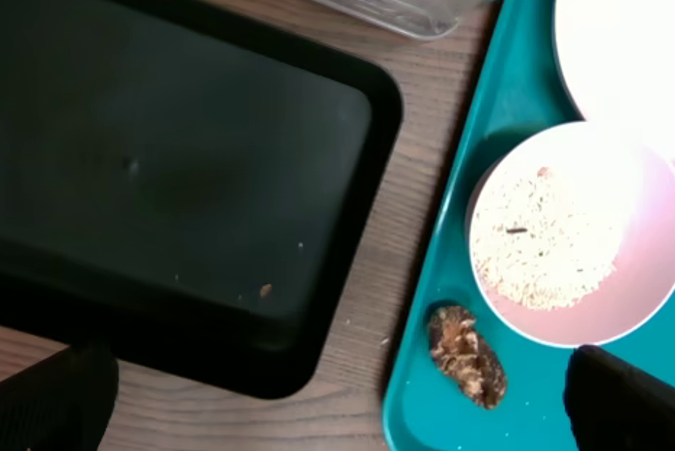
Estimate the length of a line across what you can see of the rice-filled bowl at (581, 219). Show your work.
Physical size ≈ 11.7 cm
Edges: (524, 335), (627, 138)
Size in the image = √((627 − 524)² + (335 − 138)²) = 222 px
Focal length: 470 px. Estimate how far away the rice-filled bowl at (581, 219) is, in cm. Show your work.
Distance from the camera = focal length × physical size / size in the image = 470 × 11.7 / 222 = 24.8 cm
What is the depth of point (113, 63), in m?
0.261
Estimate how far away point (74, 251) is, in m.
0.272
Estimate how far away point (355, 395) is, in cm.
29.8
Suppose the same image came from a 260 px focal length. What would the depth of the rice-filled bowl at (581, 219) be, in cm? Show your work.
Distance from the camera = focal length × physical size / size in the image = 260 × 11.7 / 222 = 13.7 cm
